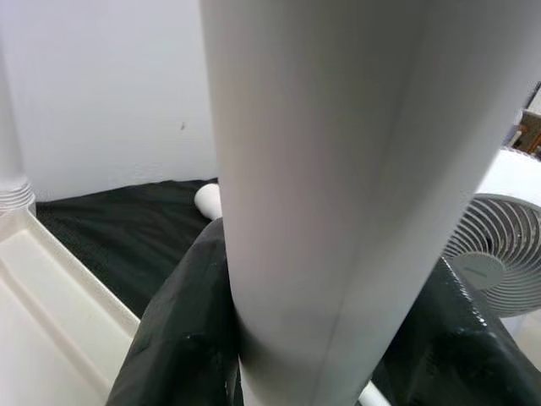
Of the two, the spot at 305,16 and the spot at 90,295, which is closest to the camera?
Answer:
the spot at 305,16
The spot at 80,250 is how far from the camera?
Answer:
about 39.1 cm
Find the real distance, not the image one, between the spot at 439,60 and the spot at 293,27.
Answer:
about 1.7 cm
